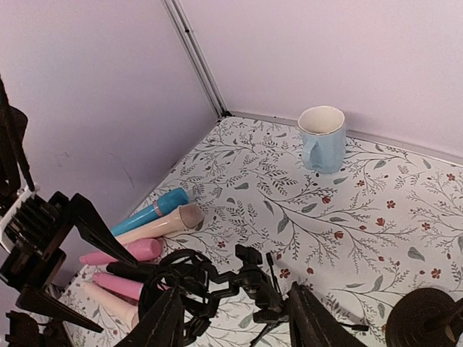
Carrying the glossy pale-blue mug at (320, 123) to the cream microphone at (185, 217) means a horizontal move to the left in the frame.
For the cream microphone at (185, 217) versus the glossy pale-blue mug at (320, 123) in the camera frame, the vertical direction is down.
